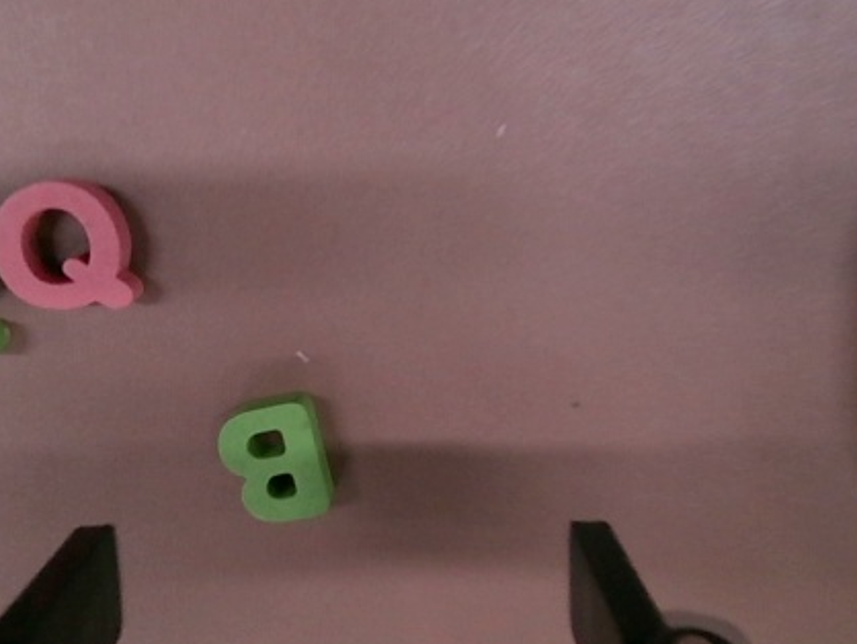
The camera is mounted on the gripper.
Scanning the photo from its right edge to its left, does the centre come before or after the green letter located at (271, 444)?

Before

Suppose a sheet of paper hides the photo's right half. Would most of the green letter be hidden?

No

